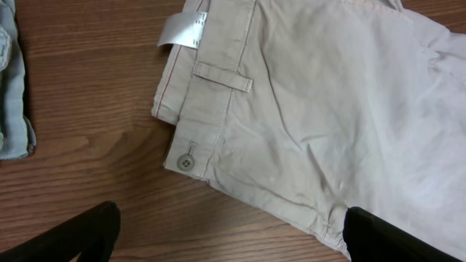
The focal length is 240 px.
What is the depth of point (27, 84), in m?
0.241
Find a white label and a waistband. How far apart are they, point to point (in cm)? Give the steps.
White label: pixel (183, 31), depth ≈ 24.4 cm
Waistband: pixel (212, 95), depth ≈ 25.2 cm
Gap in the image plane ≈ 7.2 cm
Depth gap = 25.2 - 24.4 = 0.8 cm
Distance = √(gap in the image plane² + depth gap²) = √(7.2² + 0.8²) = 7.2 cm
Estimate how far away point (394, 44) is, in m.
0.271
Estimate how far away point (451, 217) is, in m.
0.281
